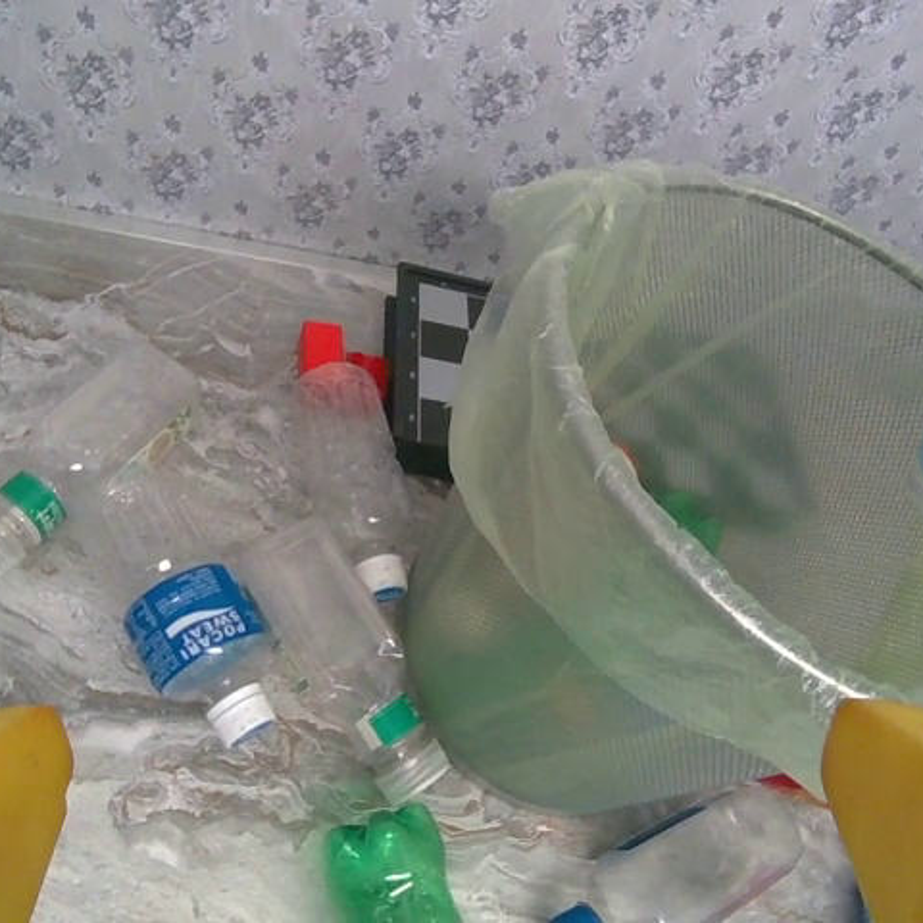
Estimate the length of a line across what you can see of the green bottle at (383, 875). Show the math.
Real size ≈ 5.7 cm
Edges: (328, 888), (443, 861)
Size in pixels = √((443 − 328)² + (888 − 861)²) = 118 px
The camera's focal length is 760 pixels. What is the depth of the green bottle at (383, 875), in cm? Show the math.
Depth = focal length × real size ÷ size in pixels = 760 × 5.7 ÷ 118 = 36.7 cm
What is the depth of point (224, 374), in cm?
55.9
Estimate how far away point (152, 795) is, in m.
0.395
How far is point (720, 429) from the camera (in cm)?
46.9
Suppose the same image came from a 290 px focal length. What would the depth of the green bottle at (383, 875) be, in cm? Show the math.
Depth = focal length × real size ÷ size in pixels = 290 × 5.7 ÷ 118 = 14.0 cm
